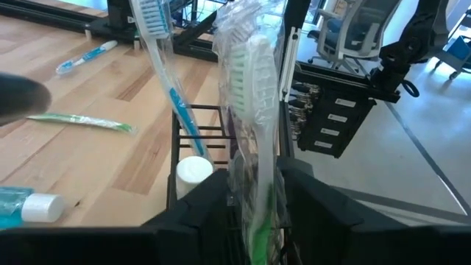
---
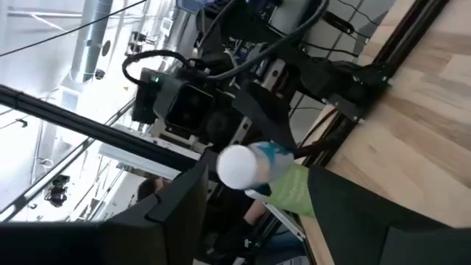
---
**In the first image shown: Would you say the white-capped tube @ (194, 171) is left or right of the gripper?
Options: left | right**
left

